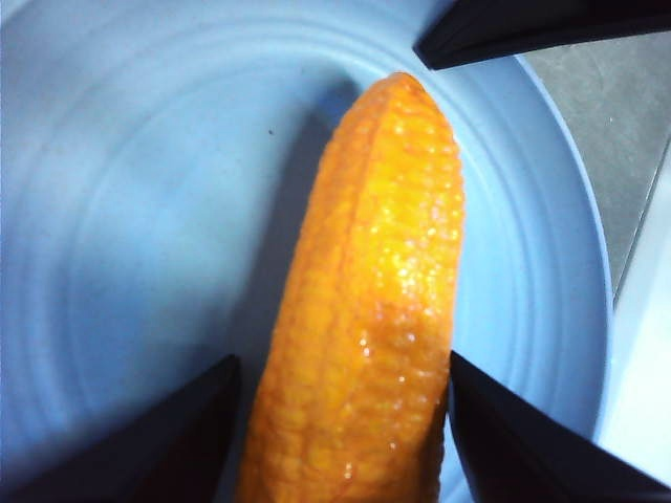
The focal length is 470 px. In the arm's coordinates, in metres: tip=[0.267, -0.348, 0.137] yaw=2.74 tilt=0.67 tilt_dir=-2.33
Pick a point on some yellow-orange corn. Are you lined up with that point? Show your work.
Yellow-orange corn: at (346, 423)
Where the gripper would land if lowered straight down: (347, 366)
Error right in the picture ~ -0.008 m
Error up in the picture ~ -0.012 m
Picture right, in the arm's axes = (cos(yaw), sin(yaw)) = (cos(2.74), sin(2.74)) = (-0.920, 0.391)
Picture up, in the arm's axes = (-sin(yaw), cos(yaw)) = (-0.391, -0.920)
Move = error right * picture right + error up * picture up = -0.008 * (-0.920, 0.391) + (-0.012) * (-0.391, -0.920) = (0.012, 0.008) m
Goal = tip + move = (0.267, -0.348) + (0.012, 0.008) = (0.279, -0.340) m
Distance to move = sqrt(0.012**2 + 0.008**2) = 0.014 m
Lined up (within 0.02 m)? 0.014 < 0.02, so yes
